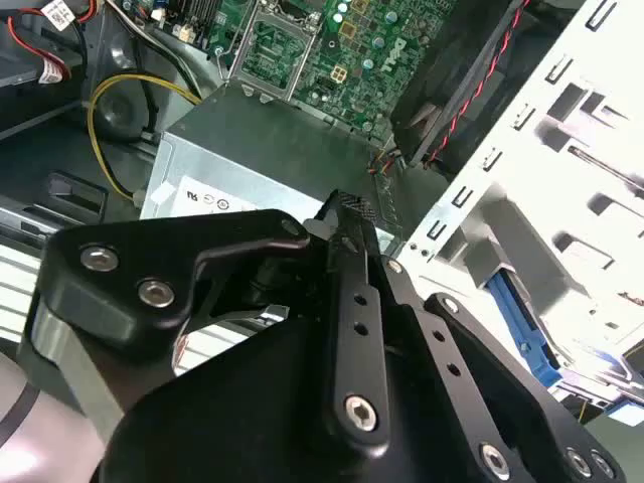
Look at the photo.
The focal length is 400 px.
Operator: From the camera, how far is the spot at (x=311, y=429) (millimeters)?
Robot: 66
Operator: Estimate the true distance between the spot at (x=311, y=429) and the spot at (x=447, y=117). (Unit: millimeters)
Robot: 164
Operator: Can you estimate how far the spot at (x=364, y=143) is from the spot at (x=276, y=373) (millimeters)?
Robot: 293
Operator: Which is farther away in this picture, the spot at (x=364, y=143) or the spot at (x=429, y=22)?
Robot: spot at (x=364, y=143)
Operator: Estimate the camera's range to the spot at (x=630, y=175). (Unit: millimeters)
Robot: 356
